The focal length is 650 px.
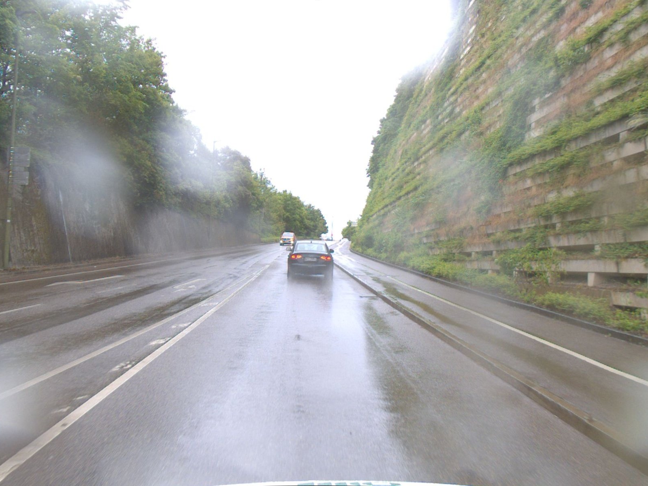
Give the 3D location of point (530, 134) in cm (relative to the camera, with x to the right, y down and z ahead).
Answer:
(677, -340, 2151)

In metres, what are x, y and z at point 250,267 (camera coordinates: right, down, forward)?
(-3.39, 1.09, 30.20)

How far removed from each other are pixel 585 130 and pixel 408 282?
844 cm

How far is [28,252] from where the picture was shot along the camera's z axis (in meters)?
22.2

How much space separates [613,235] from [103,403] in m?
11.3

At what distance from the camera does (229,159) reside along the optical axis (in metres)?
59.4

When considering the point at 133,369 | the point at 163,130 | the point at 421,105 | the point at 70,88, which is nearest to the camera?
the point at 133,369

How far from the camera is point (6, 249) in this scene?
21.1m

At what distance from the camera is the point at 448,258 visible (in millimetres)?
26995

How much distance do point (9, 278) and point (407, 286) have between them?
1224 cm

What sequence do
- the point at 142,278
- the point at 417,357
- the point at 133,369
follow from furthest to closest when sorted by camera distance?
the point at 142,278, the point at 417,357, the point at 133,369

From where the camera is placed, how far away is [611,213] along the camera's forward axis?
1415 centimetres

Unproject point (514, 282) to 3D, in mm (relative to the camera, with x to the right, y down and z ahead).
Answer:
(5161, 1008, 17796)

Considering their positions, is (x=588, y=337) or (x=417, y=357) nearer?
(x=417, y=357)

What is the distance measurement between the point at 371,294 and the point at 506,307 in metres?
4.84

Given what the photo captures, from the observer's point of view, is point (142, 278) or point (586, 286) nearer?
point (586, 286)

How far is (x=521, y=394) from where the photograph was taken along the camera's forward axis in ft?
22.4

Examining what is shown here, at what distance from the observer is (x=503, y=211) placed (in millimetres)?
21661

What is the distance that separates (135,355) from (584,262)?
34.5 ft

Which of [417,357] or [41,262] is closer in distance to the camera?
[417,357]

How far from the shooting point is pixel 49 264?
23655 millimetres

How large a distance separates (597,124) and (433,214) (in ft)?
49.7

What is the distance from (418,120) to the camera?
45.4 meters
